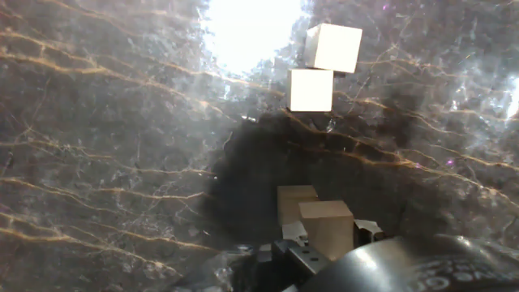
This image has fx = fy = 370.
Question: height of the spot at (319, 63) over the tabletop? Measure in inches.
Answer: It's 1.2in up.

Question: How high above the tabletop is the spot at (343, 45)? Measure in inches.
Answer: It's 1.2in up.

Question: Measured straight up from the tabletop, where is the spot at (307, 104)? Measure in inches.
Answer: It's 1.1in up.

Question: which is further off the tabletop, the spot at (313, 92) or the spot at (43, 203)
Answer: It's the spot at (313, 92).

